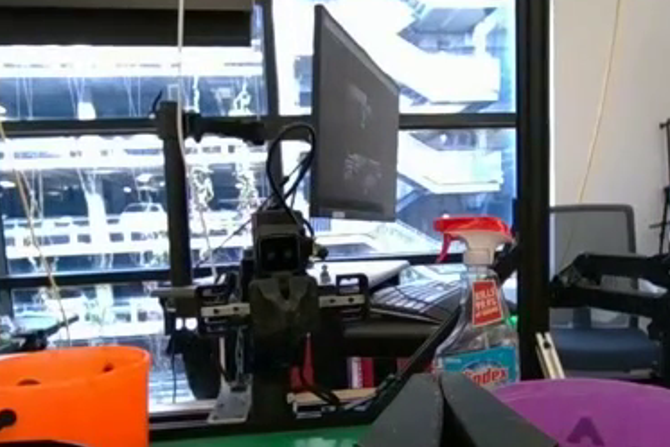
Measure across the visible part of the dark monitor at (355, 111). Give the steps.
True span ≈ 34.7 cm
Edges: (352, 217), (357, 45)
Span in the image = √((357 - 352)² + (217 - 45)²) = 172 px
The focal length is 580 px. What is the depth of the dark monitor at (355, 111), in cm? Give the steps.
Depth = focal length · true span / span in the image = 580 · 34.7 / 172 = 117.0 cm
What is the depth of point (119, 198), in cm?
331.7
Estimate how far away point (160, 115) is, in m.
1.212
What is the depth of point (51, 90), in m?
3.185
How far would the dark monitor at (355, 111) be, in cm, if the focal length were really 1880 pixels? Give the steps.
Depth = focal length · true span / span in the image = 1880 · 34.7 / 172 = 379.3 cm
